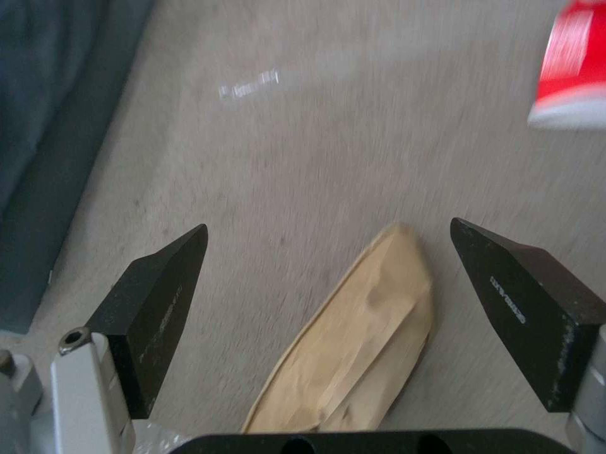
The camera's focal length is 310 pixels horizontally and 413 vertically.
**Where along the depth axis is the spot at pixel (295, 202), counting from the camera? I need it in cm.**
37.6 centimeters.

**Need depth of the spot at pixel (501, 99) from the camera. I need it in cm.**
28.6 centimeters.

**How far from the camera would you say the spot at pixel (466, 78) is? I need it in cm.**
31.1 centimeters.

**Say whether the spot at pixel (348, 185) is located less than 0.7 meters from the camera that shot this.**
Yes.

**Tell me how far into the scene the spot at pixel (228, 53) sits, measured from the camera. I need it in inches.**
22.5 inches.

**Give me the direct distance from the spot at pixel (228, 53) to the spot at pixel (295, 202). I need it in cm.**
32.2 centimeters.

